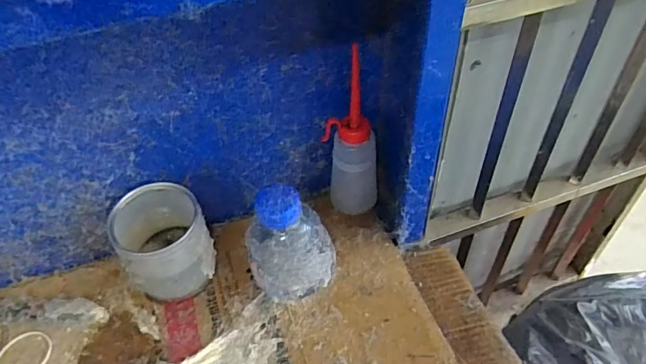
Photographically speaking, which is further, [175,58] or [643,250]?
[643,250]

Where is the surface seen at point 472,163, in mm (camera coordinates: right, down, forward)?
(229, -29, 738)

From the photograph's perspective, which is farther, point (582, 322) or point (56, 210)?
point (582, 322)

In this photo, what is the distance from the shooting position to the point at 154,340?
1.471 feet

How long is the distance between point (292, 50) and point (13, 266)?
349 millimetres

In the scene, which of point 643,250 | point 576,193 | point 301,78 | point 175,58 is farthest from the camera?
point 643,250

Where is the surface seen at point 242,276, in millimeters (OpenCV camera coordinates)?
(-82, 96, 491)

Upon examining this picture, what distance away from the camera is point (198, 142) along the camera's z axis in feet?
1.495

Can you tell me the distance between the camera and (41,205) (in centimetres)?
43.9

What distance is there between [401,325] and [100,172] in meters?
0.312

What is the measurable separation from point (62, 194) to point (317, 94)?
25.4 centimetres

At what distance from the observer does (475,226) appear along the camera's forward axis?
786 mm

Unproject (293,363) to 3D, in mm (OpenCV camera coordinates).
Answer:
(-27, 161, 426)

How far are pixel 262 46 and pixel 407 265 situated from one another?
0.861 feet

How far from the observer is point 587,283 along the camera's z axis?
745 millimetres

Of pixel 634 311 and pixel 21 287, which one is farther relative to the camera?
pixel 634 311

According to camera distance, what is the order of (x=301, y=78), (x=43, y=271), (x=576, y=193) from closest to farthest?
1. (x=301, y=78)
2. (x=43, y=271)
3. (x=576, y=193)

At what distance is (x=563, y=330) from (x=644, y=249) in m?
0.927

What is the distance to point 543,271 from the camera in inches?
43.49

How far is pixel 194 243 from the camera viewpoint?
1.447 feet

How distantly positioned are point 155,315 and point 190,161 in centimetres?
15.2

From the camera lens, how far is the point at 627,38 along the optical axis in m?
0.661

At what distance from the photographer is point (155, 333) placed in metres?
0.452
